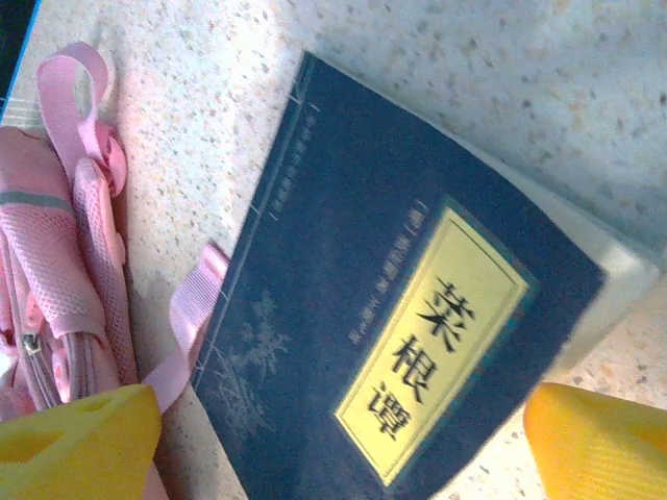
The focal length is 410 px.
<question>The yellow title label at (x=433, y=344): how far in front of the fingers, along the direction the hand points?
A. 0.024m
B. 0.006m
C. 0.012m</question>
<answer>A. 0.024m</answer>
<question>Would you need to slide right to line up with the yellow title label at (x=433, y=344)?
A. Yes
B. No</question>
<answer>A. Yes</answer>
